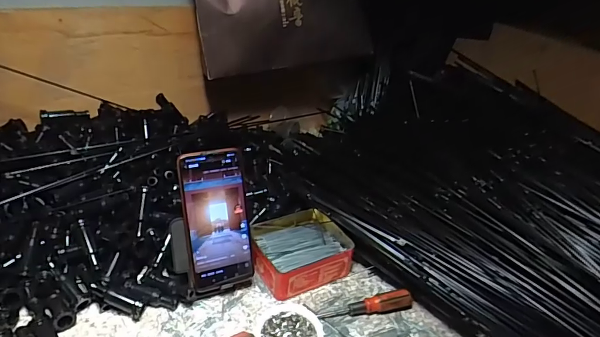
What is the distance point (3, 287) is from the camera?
1.543 ft

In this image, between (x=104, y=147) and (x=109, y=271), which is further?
(x=104, y=147)

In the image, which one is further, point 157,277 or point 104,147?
point 104,147

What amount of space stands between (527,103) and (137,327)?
2.096 ft

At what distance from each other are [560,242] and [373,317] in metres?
0.224

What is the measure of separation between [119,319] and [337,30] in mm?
549

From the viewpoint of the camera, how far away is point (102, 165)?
1.942 feet

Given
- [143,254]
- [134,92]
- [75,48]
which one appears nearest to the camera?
[143,254]

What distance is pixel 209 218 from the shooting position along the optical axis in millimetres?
495

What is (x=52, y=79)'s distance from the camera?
0.604 meters

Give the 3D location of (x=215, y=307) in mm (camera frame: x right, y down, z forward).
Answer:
(-104, 170, 505)

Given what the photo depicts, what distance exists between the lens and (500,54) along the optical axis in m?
0.778

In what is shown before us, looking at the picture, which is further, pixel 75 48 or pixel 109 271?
pixel 75 48

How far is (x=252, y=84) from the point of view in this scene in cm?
100.3

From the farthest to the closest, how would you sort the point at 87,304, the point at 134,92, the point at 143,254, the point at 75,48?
the point at 134,92 > the point at 75,48 > the point at 143,254 > the point at 87,304

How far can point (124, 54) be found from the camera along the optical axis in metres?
0.645

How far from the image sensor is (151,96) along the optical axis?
27.33 inches

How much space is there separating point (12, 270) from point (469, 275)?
542 mm

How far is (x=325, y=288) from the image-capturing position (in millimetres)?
551

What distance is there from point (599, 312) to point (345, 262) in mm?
271

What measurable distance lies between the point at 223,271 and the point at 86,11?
0.419 meters

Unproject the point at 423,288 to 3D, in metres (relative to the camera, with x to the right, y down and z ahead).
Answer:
(0.150, 0.147, 0.512)

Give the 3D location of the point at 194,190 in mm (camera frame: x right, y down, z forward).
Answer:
(-123, 26, 482)
